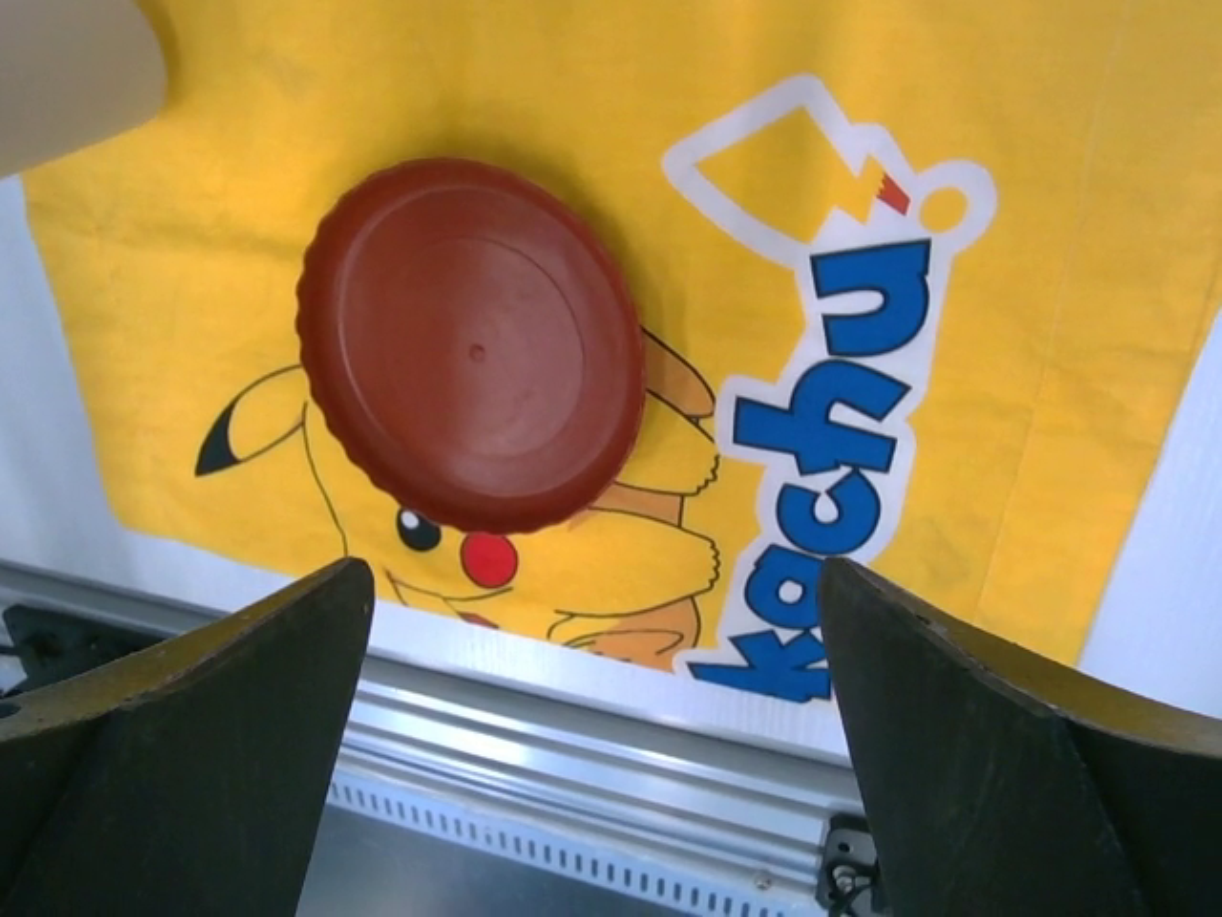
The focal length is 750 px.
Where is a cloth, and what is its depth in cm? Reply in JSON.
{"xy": [913, 234], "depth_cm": 27.5}
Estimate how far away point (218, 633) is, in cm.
10.1
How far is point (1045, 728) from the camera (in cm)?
7.3
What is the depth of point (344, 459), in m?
0.404
